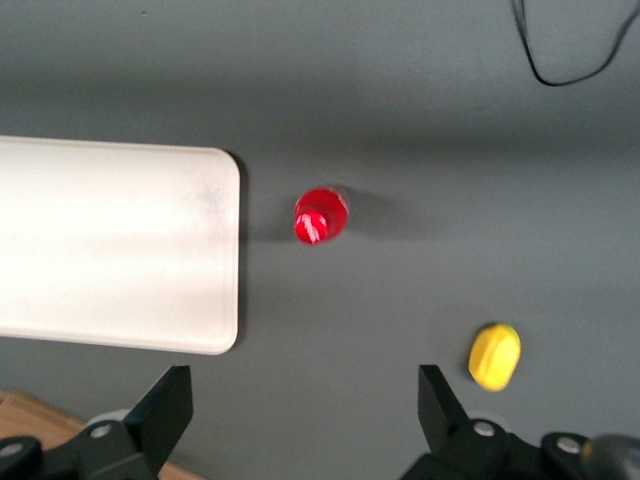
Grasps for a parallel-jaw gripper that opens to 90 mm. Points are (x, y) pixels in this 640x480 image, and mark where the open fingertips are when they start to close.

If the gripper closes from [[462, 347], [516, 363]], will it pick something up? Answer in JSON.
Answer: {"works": true}

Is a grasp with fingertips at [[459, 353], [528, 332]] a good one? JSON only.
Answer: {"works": true}

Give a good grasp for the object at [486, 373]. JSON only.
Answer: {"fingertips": [[472, 380], [506, 319]]}

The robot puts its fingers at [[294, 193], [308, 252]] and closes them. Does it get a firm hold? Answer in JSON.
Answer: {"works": true}

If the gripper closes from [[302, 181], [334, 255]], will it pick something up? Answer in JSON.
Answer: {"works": true}

